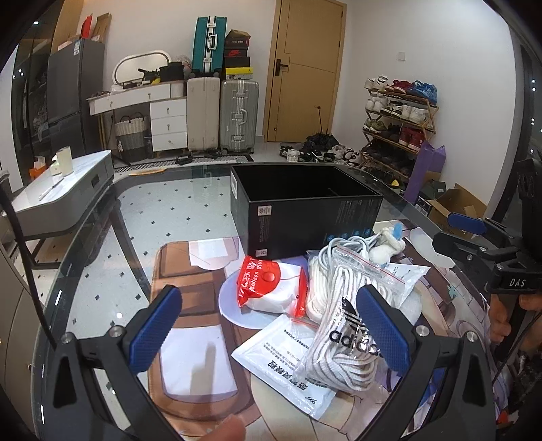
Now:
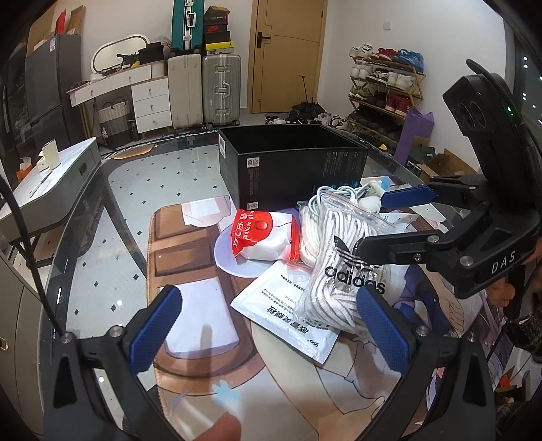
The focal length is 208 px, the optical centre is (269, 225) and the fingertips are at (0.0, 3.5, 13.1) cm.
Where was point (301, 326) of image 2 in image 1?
[300, 383]
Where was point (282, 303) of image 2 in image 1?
[283, 358]
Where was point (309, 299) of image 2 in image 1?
[310, 361]
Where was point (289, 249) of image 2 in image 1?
[295, 304]
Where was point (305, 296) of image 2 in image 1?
[307, 358]
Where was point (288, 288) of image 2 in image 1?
[290, 344]
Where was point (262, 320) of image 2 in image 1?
[262, 374]
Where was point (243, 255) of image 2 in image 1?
[248, 305]
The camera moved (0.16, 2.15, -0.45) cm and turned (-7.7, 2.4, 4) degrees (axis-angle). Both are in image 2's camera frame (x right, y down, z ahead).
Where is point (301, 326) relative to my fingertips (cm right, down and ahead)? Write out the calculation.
Match in image 1: (300, 383)
Lens distortion: too large to triangulate
Depth ~ 13.6 cm
Right of the camera ~ 2.3 cm
Down from the camera ~ 7.3 cm
Offset = (right, down, depth) - fingertips = (2.3, 7.3, 13.6) - (0.0, 3.5, 13.1) = (2.3, 3.8, 0.5) cm
Is that point where the fingertips would close? no
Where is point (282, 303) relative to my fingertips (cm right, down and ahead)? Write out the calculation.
Match in image 1: (283, 358)
Lens distortion: too large to triangulate
Depth ~ 15.4 cm
Right of the camera ~ 1.0 cm
Down from the camera ~ 6.1 cm
Offset = (right, down, depth) - fingertips = (1.0, 6.1, 15.4) - (0.0, 3.5, 13.1) = (1.0, 2.6, 2.3) cm
Is that point where the fingertips would close? no
